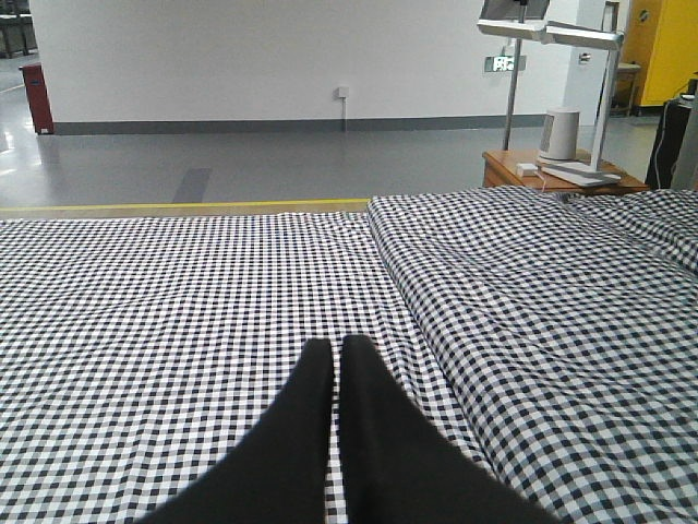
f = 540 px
Who's farther from the camera here, the spot at (430, 199) or the spot at (395, 311)? -> the spot at (430, 199)
Find the depth of the spot at (214, 430). Report lengths in cm. No need to be exact. -> around 73 centimetres
is the spot at (44, 260) closer than 180 centimetres to the camera
True or false? -> true
What depth would a depth sensor at the camera report for the spot at (279, 242)? Report lengths in cm. No need to be exact. -> around 130 centimetres
what depth is the spot at (137, 319) at
Report lengths in cm. No need to be exact. -> around 101 centimetres
What's the range from the camera to the spot at (491, 165)? Report lengths in cm. No need to be exact. -> around 204 centimetres
I'd like to know the distance between the spot at (491, 165) and the spot at (44, 260). Report lengths in cm. No need to be exact. -> around 152 centimetres
